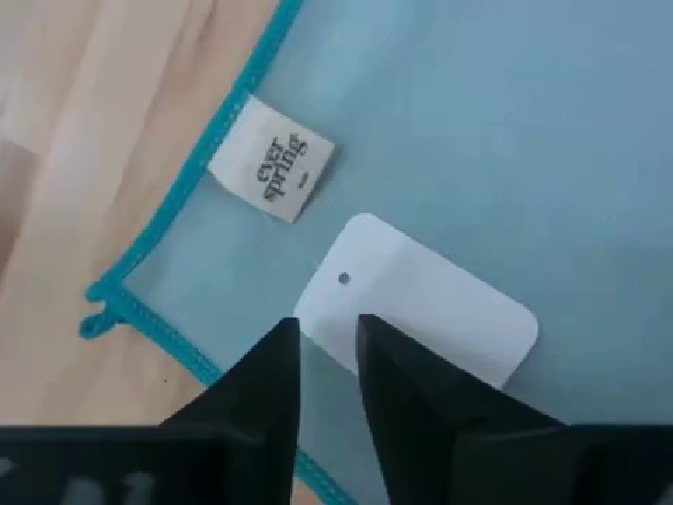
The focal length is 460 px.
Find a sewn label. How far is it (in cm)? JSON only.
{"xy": [271, 156], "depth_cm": 12.9}
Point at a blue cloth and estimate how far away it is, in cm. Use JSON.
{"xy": [523, 114], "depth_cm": 10.0}
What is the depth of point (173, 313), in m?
0.14
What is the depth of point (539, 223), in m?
0.10
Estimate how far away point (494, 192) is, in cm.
10.2
